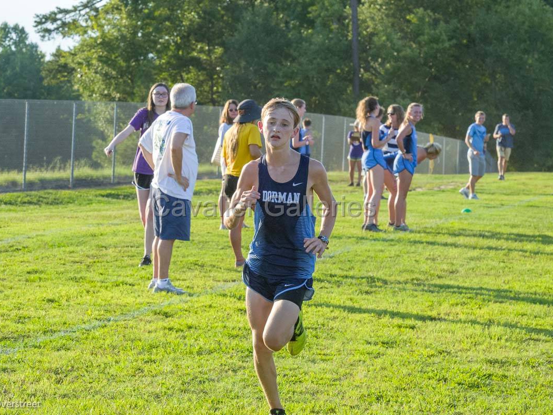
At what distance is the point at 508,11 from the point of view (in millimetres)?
43074

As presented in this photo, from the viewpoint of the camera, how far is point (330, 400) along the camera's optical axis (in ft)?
14.9

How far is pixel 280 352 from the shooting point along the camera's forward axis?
556cm

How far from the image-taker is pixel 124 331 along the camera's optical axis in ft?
19.2

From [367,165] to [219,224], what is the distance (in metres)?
2.81

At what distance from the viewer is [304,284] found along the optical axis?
4140 mm

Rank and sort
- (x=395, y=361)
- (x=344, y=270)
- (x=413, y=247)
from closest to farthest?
(x=395, y=361), (x=344, y=270), (x=413, y=247)

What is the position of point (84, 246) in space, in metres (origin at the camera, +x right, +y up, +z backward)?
(-2.55, -0.52, -9.95)

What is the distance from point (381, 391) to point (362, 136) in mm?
7289

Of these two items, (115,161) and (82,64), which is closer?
(115,161)

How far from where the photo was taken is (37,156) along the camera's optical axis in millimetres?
18714

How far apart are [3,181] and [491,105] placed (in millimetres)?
33255

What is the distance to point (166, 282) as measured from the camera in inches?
288

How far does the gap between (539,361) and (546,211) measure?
11.6m

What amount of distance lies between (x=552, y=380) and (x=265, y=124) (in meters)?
2.58

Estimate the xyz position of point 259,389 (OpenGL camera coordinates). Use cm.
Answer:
(-11, -113, -468)

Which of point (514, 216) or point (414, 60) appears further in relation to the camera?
point (414, 60)

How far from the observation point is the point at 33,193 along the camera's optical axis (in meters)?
17.1

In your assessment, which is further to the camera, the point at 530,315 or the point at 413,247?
the point at 413,247

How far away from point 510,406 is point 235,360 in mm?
1833

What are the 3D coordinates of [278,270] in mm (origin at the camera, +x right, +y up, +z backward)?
(8, -350, -4153)

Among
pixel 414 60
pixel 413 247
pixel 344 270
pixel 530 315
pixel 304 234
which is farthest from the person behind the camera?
pixel 414 60

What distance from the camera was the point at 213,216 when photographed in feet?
46.7
